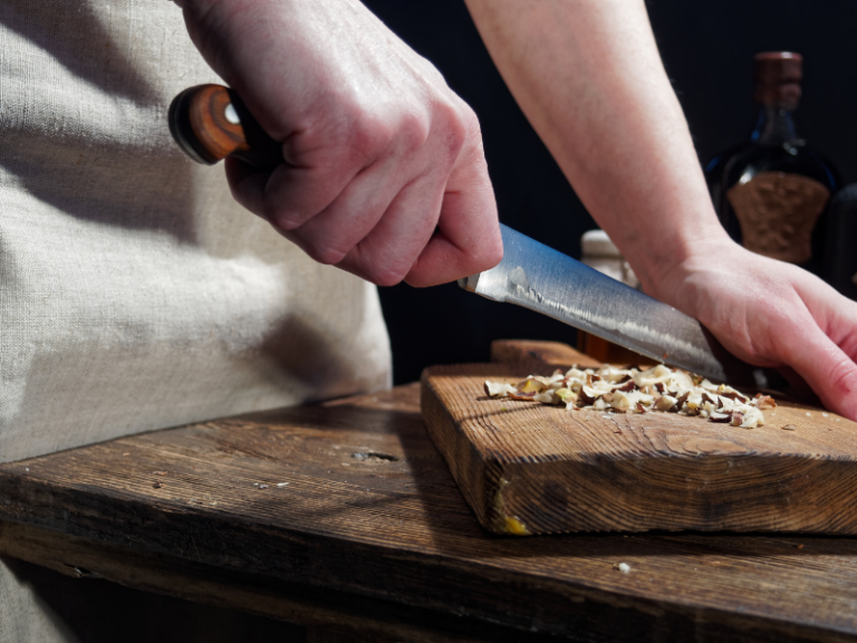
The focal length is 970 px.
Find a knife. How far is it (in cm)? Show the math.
Pixel: (503, 281)
Edges: (173, 107), (767, 384)
Span in pixels = sqrt((767 - 173)**2 + (384 - 107)**2) = 655 px
True span ~ 32.3 cm
Distance = focal length * true span / span in pixels = 970 * 32.3 / 655 = 47.8 cm
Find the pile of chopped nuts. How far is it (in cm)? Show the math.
Pixel: (639, 393)
Edges: (485, 382), (776, 404)
Span in pixels = sqrt((776 - 485)**2 + (404 - 382)**2) = 292 px
True span ~ 13.4 cm
Distance = focal length * true span / span in pixels = 970 * 13.4 / 292 = 44.5 cm
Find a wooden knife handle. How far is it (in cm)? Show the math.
Pixel: (220, 128)
Edges: (171, 103), (282, 161)
Span in pixels = sqrt((282 - 171)**2 + (161 - 103)**2) = 125 px
True span ~ 4.3 cm
Distance = focal length * true span / span in pixels = 970 * 4.3 / 125 = 33.4 cm
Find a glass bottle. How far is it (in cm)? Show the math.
Pixel: (774, 174)
Edges: (770, 51), (781, 259)
Span in pixels = sqrt((781 - 770)**2 + (259 - 51)**2) = 208 px
True span ~ 16.5 cm
Distance = focal length * true span / span in pixels = 970 * 16.5 / 208 = 76.9 cm
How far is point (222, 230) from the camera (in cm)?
49.8
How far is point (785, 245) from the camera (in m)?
0.761
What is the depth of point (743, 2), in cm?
93.9
